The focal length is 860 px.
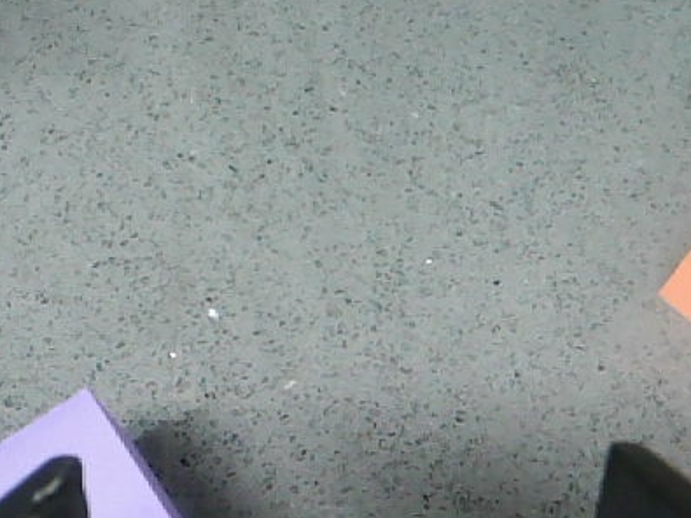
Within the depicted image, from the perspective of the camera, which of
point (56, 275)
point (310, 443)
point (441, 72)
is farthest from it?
point (441, 72)

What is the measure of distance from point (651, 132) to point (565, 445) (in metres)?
0.139

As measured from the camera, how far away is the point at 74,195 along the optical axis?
0.340 metres

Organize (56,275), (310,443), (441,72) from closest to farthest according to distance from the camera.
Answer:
(310,443)
(56,275)
(441,72)

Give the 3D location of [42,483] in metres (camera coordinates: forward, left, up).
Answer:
(0.093, 0.033, -0.024)

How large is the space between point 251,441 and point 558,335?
0.388 feet

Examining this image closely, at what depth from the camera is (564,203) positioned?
1.120ft

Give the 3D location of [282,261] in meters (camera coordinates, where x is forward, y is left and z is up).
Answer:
(0.329, 0.024, -0.001)

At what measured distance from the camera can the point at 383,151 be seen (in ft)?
1.152

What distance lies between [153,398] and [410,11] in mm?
202

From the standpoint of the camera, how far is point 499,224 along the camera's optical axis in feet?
1.106

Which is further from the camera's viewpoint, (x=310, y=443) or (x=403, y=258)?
(x=403, y=258)

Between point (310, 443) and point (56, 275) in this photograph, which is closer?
point (310, 443)

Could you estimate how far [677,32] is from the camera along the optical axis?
38.0 centimetres

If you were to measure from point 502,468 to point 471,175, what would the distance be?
0.384ft

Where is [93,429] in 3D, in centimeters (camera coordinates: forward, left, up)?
(23.8, 7.0, -4.7)

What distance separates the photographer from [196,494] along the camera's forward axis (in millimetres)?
290

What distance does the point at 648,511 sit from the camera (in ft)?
0.309

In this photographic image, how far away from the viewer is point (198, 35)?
1.233 ft

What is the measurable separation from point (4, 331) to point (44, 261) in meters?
0.030

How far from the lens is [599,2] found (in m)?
0.387
